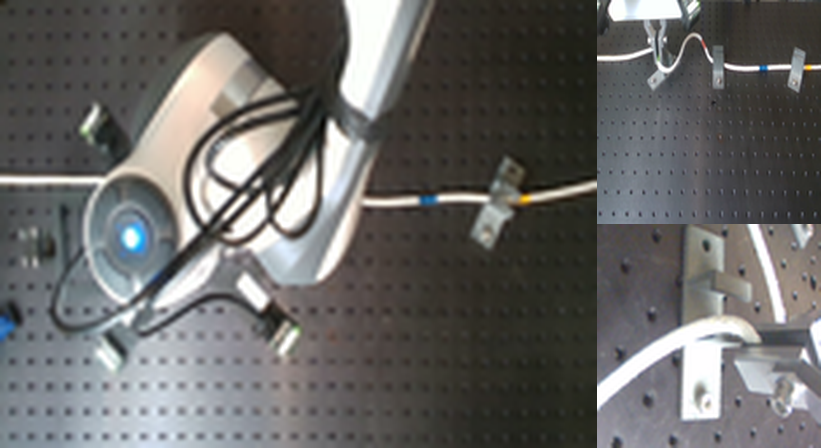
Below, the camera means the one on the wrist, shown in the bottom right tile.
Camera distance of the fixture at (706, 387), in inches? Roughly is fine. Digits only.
7
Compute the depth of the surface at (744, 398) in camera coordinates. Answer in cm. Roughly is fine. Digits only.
20
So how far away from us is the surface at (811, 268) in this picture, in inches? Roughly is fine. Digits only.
11
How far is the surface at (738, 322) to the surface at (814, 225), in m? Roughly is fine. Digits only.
0.19
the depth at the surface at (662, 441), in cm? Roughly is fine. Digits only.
15
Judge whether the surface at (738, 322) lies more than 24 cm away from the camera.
No
